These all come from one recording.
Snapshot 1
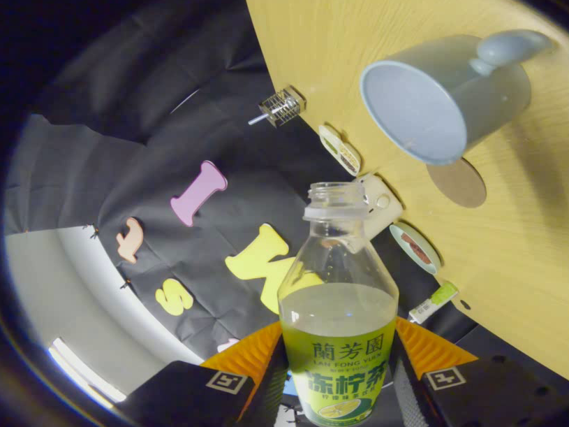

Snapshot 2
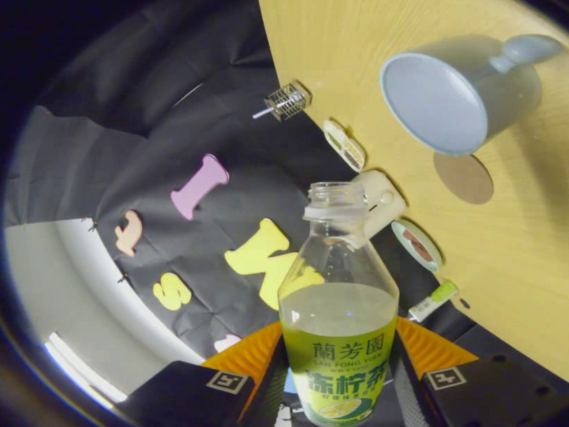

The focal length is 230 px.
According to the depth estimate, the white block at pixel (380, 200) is 45.8 cm from the camera.
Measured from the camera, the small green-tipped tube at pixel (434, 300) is 51.5 cm away.
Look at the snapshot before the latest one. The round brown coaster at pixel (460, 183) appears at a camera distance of 22.8 cm.
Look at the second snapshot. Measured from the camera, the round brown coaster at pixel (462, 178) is 23.5 cm away.
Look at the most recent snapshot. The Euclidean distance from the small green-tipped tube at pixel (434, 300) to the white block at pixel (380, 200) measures 41.3 cm.
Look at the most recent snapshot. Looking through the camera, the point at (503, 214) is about 18.9 cm away.
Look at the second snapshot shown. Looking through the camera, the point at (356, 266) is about 9.5 cm away.
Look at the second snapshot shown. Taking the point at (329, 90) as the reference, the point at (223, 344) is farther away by 60.6 cm.
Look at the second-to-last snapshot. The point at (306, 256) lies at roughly 10.6 cm from the camera.
